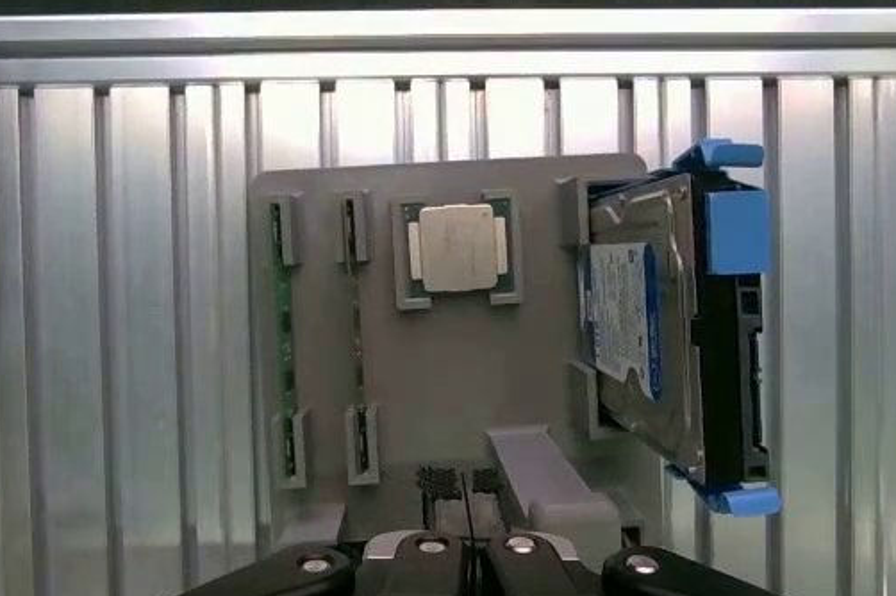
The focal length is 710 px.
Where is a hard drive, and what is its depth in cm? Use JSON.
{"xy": [673, 261], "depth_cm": 23.7}
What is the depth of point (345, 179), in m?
0.368
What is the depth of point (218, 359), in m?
0.374
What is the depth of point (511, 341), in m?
0.370
